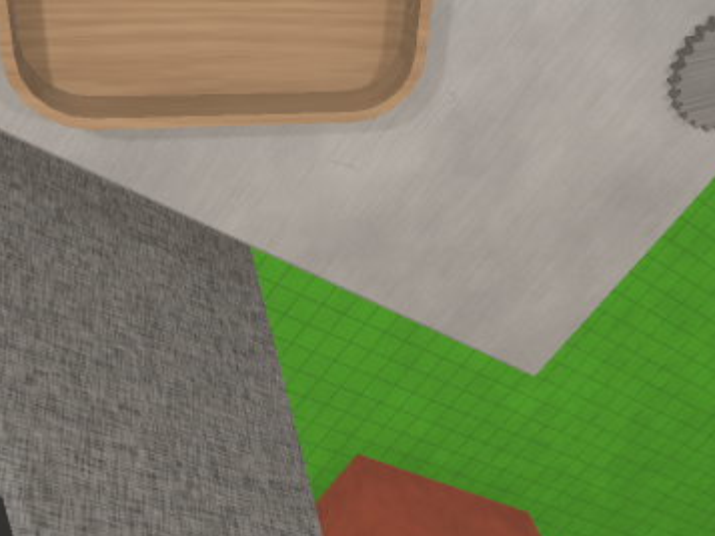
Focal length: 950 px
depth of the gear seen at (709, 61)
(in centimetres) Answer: I'd estimate 40.9 cm.
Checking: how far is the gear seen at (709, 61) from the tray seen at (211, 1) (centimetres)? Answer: Roughly 21.7 cm in a straight line.
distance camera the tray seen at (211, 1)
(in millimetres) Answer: Maybe 352 mm.
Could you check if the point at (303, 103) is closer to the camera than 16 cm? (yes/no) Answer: no
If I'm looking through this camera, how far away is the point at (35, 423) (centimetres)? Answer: 55.6 cm or so.
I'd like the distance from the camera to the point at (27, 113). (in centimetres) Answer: 36.4 cm, roughly.
